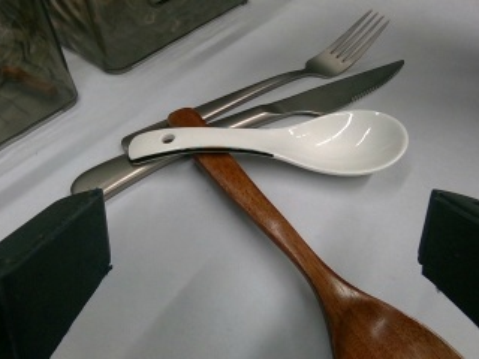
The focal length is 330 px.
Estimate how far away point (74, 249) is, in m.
0.070
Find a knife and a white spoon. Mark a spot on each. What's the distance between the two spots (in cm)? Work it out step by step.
Knife: at (114, 175), depth ~ 15.2 cm
White spoon: at (351, 142), depth ~ 16.6 cm
Offset in the image plane ~ 11.7 cm
Depth offset = 16.6 - 15.2 = 1.4 cm
Total distance = sqrt(offset in the image plane**2 + depth offset**2) = sqrt(11.7**2 + 1.4**2) = 11.8 cm
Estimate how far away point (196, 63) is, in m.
0.217
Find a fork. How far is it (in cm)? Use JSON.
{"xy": [337, 57], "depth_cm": 22.9}
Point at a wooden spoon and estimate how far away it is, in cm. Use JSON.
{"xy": [373, 332], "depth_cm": 10.6}
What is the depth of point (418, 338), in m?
0.106
